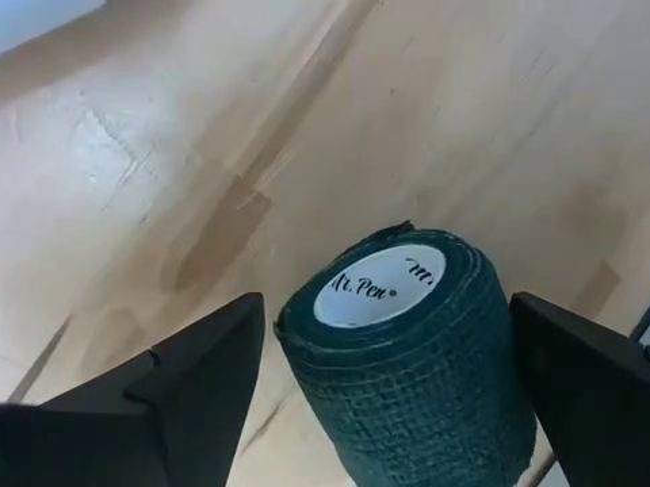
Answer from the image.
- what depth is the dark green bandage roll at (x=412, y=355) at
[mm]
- It's 74 millimeters away.
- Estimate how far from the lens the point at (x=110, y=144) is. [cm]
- The depth is 9.5 centimeters.
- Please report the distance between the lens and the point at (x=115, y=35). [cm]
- Somewhere near 9.1 centimeters.
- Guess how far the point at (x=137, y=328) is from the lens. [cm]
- It's about 10.5 centimeters away.
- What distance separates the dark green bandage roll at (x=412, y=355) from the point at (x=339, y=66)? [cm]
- My estimate is 6.7 centimeters.
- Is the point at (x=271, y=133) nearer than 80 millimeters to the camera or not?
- no
